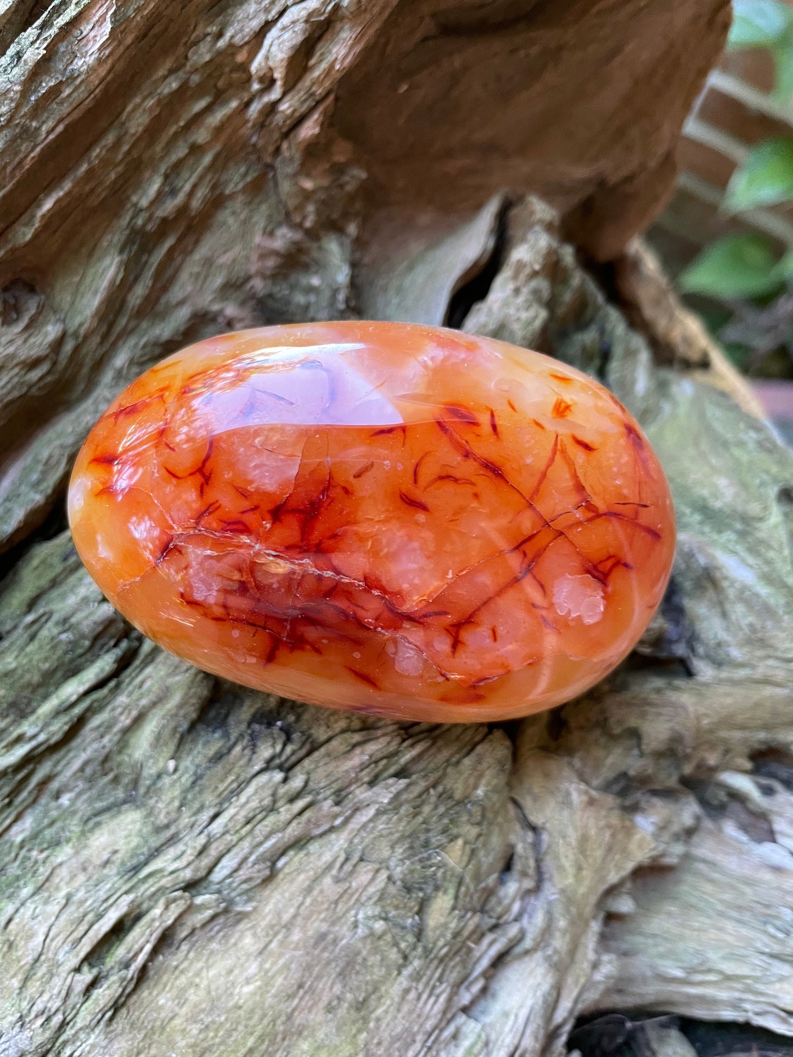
**What distance separates the polished orange stone at x=377, y=517 from the camera?
a. 15.9 centimetres
b. 10.8 centimetres**
b

**What distance separates the point at x=22, y=194 from the camera?
a. 21.2 centimetres
b. 12.6 centimetres**
b

**What distance separates the point at x=760, y=562 from the camera?
a. 14.0 centimetres
b. 44.6 centimetres
c. 25.0 centimetres**
a

**What distance separates the point at x=143, y=479 from the camera?
a. 3.6 centimetres
b. 6.4 centimetres
c. 11.2 centimetres
d. 19.6 centimetres**
c

